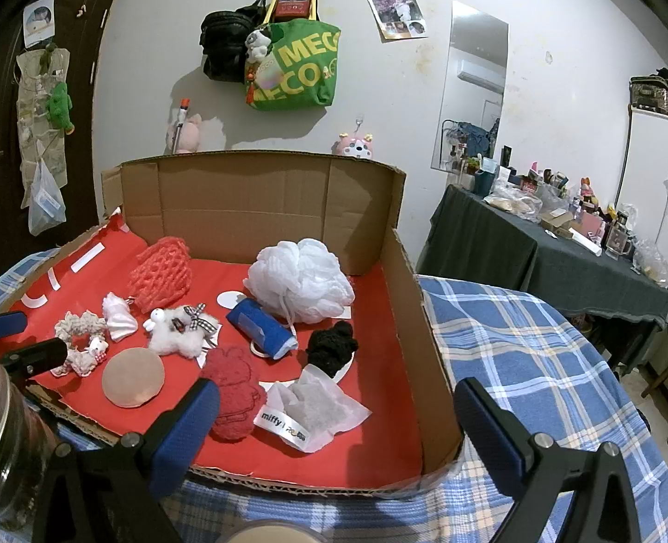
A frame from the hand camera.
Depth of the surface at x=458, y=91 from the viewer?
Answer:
0.943 m
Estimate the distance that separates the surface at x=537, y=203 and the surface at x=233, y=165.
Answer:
1.013 m
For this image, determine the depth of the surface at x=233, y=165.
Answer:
0.283 m
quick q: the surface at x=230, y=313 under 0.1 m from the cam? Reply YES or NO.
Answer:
NO
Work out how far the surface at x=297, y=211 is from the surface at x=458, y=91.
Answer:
1.105 m
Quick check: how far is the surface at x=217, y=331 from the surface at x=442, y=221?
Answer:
1.110 m
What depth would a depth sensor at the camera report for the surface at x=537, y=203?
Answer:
0.821 m
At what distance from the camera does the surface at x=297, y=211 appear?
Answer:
0.307 m
